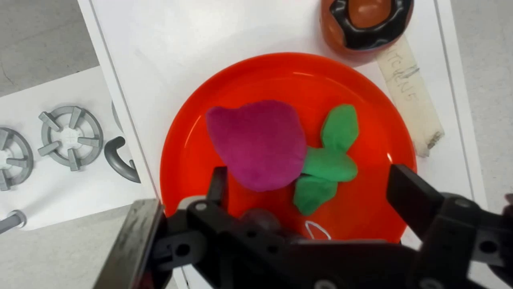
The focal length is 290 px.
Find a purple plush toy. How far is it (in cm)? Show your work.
Location: (255, 131)
Endpoints: (217, 152), (305, 139)
Size in pixels = √((305 − 217)² + (152 − 139)²) = 89 px
True size ≈ 5.9 cm
Depth = focal length × true size / size in pixels = 290 × 5.9 / 89 = 19.2 cm
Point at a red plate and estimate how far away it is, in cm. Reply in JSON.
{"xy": [301, 79], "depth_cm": 21.6}
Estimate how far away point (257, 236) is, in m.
0.090
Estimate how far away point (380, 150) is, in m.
0.218
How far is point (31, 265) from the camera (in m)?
1.184
